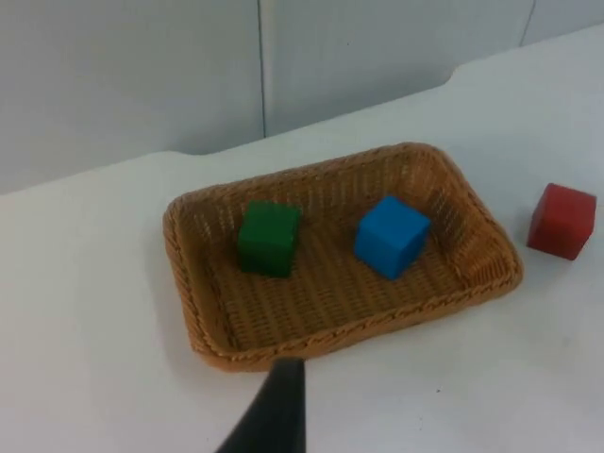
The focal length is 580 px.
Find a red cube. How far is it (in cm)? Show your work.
Pixel: (564, 211)
Opposite edges: (553, 254), (573, 189)
Size in the image = sqrt((573 - 553)^2 + (254 - 189)^2) = 68 px
Actual size: about 6.8 cm
Depth = focal length * actual size / size in the image = 580 * 6.8 / 68 = 58.0 cm
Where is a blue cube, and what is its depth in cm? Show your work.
Pixel: (393, 230)
Opposite edges: (370, 266), (409, 208)
Size in the image = sqrt((409 - 370)^2 + (266 - 208)^2) = 70 px
Actual size: about 6.7 cm
Depth = focal length * actual size / size in the image = 580 * 6.7 / 70 = 55.5 cm
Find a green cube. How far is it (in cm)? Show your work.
Pixel: (267, 240)
Opposite edges: (261, 273), (274, 203)
Size in the image = sqrt((274 - 261)^2 + (273 - 203)^2) = 71 px
Actual size: about 6.8 cm
Depth = focal length * actual size / size in the image = 580 * 6.8 / 71 = 55.5 cm
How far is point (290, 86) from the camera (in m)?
0.702
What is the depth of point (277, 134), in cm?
75.0
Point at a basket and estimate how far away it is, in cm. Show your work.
Pixel: (248, 320)
Opposite edges: (180, 293), (488, 213)
Size in the image = sqrt((488 - 180)^2 + (293 - 213)^2) = 318 px
Actual size: about 29.1 cm
Depth = focal length * actual size / size in the image = 580 * 29.1 / 318 = 53.1 cm
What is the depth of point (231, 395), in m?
0.492
